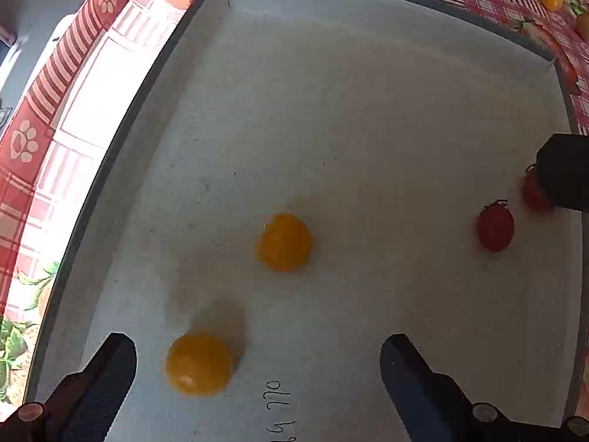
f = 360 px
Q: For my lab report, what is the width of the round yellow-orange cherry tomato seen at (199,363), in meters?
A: 0.024 m
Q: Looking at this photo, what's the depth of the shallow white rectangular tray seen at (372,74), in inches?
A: 6.8 in
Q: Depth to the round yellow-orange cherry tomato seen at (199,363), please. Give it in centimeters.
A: 11.8 cm
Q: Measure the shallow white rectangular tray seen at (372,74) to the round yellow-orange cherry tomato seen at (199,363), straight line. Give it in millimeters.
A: 163 mm
